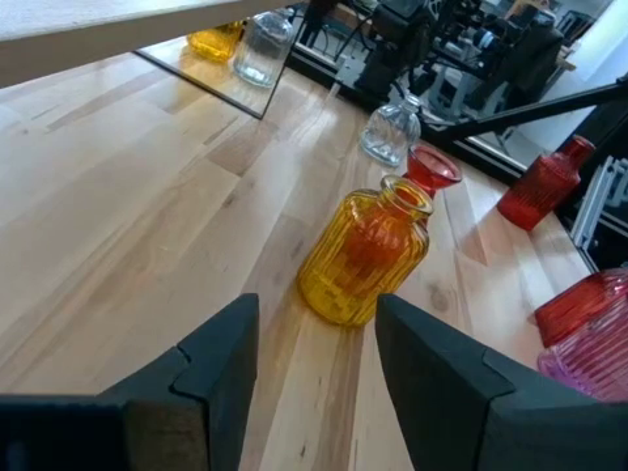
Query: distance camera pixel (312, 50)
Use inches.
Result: I'd estimate 29.8 inches.
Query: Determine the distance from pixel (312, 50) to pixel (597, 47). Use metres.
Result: Straight line: 3.550 metres.
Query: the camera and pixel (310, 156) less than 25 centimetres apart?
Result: No
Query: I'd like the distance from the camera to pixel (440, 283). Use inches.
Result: Roughly 15.3 inches.
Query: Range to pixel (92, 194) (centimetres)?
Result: It's roughly 27.1 centimetres from the lens.
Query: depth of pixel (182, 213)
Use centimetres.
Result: Around 29.8 centimetres.
